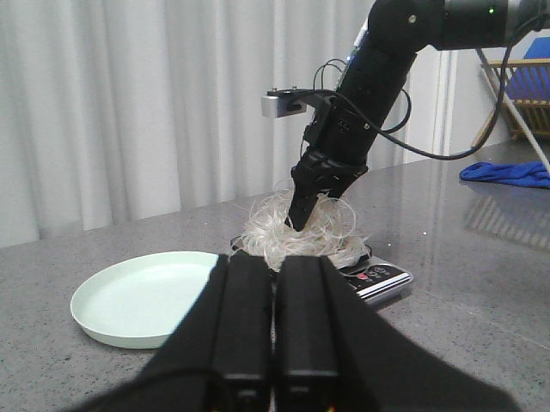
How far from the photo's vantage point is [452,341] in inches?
15.62

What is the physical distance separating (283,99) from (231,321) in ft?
1.195

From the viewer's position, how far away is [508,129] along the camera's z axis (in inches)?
58.77

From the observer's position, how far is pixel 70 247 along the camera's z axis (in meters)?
0.635

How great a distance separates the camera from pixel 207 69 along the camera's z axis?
0.791 metres

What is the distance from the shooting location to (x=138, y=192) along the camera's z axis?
769mm

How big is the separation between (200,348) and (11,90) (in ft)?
2.223

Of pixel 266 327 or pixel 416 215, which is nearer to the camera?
pixel 266 327

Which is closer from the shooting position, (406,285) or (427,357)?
(427,357)

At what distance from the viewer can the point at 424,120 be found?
1.217 metres

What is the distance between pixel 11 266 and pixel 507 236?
71.5cm

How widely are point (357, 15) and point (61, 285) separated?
82.1 centimetres

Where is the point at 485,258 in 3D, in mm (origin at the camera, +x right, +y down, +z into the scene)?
(281, 97, 571)

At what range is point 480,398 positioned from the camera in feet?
0.192

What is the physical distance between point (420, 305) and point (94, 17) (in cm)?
62.7

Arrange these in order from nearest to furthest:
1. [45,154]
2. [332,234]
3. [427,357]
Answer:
[427,357]
[332,234]
[45,154]

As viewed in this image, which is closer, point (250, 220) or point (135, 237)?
point (250, 220)

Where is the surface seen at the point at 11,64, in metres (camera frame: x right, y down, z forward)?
(-0.382, -0.177, 0.614)

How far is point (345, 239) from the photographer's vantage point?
0.484 metres

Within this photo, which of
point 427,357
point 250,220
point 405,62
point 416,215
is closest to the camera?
point 427,357

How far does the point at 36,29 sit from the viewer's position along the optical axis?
2.032 ft

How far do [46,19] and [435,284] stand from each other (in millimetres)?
646

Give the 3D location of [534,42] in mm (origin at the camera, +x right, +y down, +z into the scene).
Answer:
(866, -485, 1424)
